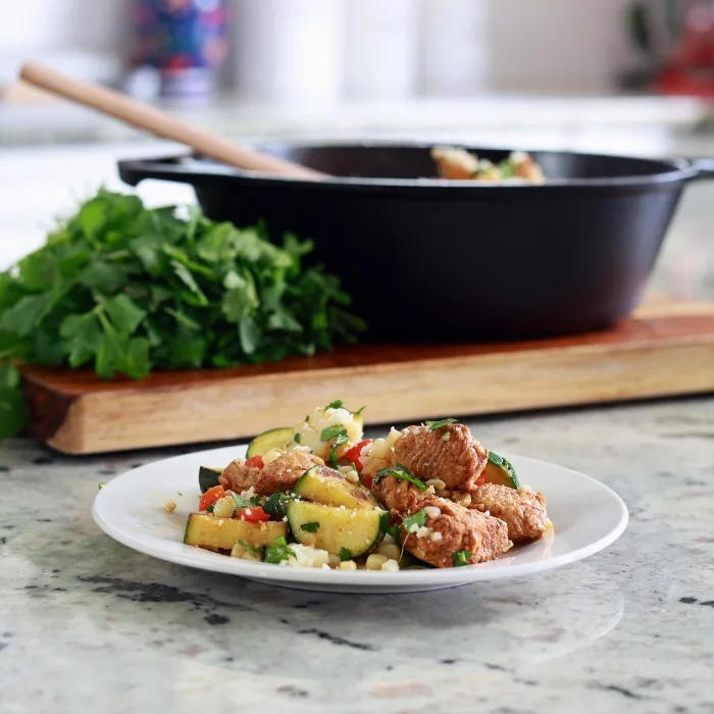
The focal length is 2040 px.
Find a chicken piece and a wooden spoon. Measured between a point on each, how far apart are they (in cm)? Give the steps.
Chicken piece: pixel (455, 534), depth ≈ 76.5 cm
Wooden spoon: pixel (160, 123), depth ≈ 123.8 cm
Gap in the image plane ≈ 26.0 cm
Depth gap = 123.8 - 76.5 = 47.3 cm
Distance = √(gap in the image plane² + depth gap²) = √(26.0² + 47.3²) = 54.0 cm
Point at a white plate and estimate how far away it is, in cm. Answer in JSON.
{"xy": [177, 482], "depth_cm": 87.3}
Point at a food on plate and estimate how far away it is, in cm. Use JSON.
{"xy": [364, 498], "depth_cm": 80.2}
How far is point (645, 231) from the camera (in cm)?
118.4
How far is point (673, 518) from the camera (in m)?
0.911
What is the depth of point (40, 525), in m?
0.891
